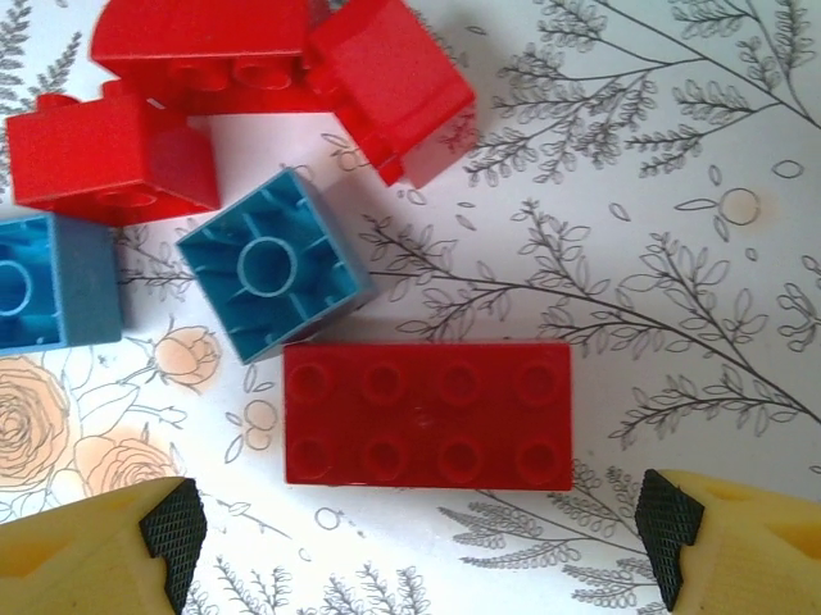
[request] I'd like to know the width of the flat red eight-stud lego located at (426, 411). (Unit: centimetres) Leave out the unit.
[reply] 3.1
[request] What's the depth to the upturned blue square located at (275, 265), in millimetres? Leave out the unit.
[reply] 117
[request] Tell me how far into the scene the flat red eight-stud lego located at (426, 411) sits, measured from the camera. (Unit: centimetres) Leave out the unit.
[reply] 10.8
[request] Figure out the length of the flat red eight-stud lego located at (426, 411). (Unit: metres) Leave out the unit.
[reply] 0.062
